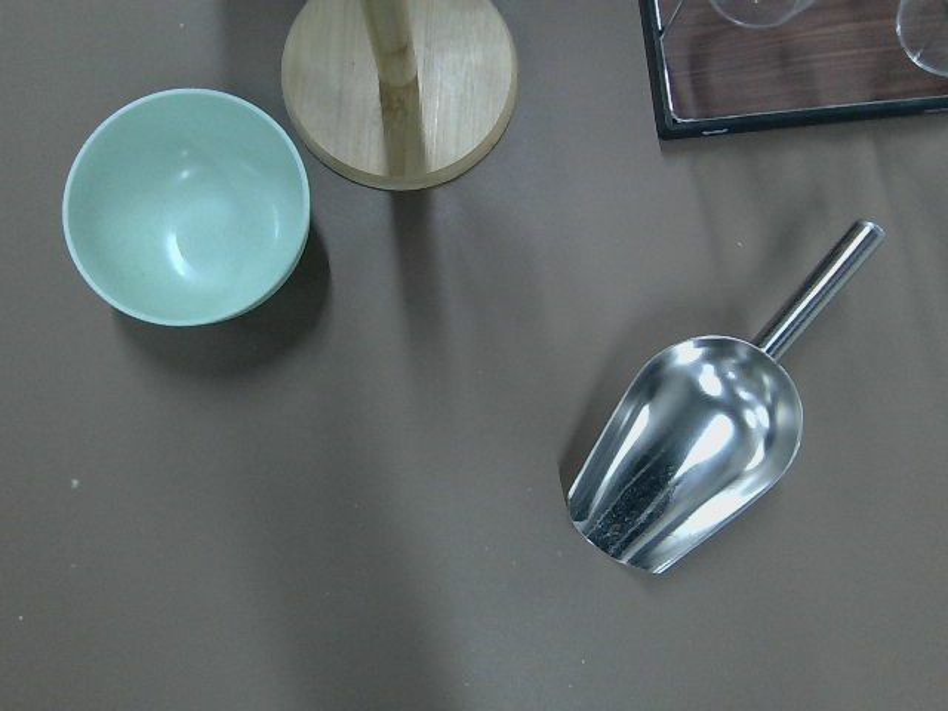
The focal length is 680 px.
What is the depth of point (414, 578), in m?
0.411
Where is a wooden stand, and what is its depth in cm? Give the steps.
Pixel: (400, 88)
Edge pixels: (285, 94), (514, 94)
Size in the image = 514 − 285 = 229 px
Actual size ≈ 14.5 cm
Depth = focal length × actual size / size in the image = 680 × 14.5 / 229 = 43.1 cm
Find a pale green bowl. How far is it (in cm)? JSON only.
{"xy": [185, 200], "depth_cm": 41.9}
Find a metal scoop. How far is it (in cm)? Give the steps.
Pixel: (702, 430)
Edge pixels: (690, 340), (798, 447)
Size in the image = √((798 − 690)² + (447 − 340)²) = 152 px
Actual size ≈ 8.4 cm
Depth = focal length × actual size / size in the image = 680 × 8.4 / 152 = 37.6 cm
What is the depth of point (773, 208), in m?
0.437
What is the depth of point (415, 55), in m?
0.433
